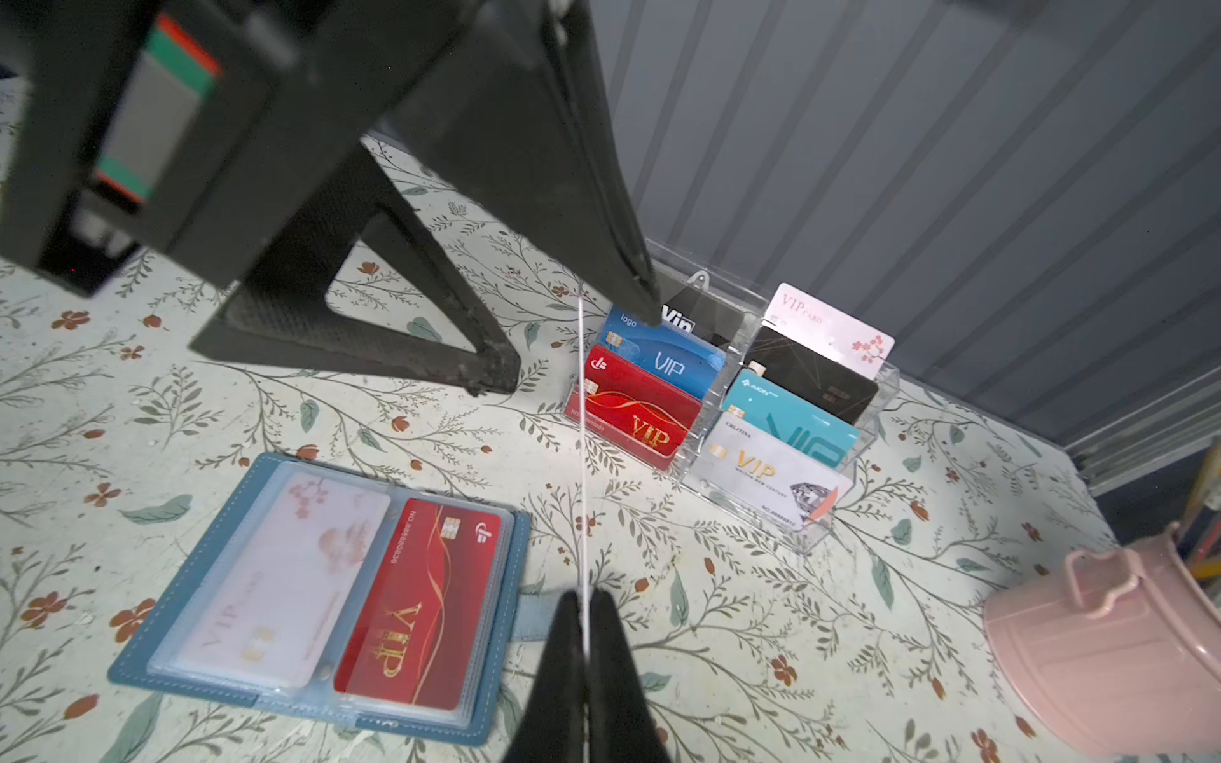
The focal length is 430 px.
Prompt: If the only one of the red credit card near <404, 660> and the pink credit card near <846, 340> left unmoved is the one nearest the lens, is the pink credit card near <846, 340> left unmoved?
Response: no

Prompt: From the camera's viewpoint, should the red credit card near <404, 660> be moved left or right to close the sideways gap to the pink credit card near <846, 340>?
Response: right

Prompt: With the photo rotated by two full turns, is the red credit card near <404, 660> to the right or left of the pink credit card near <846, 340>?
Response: left

